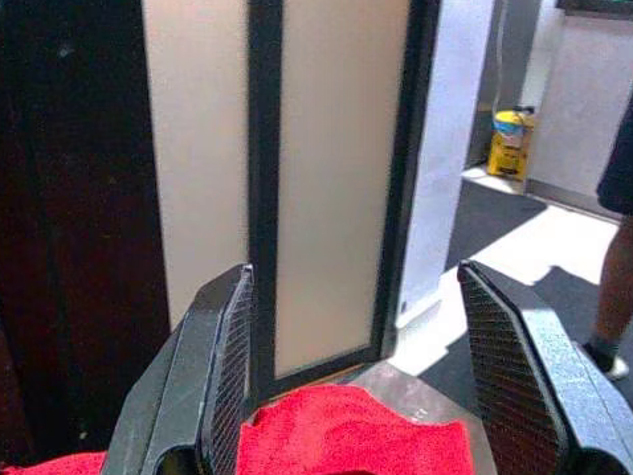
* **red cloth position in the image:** (368, 462)
